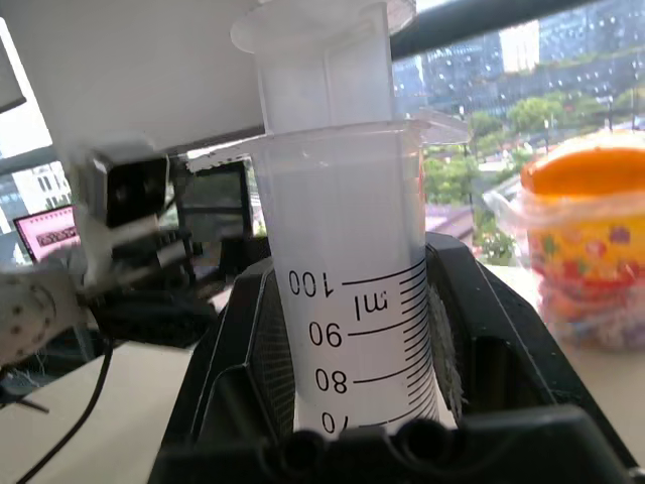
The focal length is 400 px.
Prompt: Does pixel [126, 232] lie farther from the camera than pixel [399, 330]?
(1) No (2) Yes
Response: (2) Yes

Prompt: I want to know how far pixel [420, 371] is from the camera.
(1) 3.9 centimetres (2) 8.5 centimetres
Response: (2) 8.5 centimetres

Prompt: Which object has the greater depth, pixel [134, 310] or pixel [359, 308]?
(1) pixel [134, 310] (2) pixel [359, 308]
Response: (1) pixel [134, 310]

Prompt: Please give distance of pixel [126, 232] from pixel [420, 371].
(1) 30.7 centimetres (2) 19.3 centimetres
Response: (2) 19.3 centimetres

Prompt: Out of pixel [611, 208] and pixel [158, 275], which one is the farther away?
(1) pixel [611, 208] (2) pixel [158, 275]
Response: (1) pixel [611, 208]

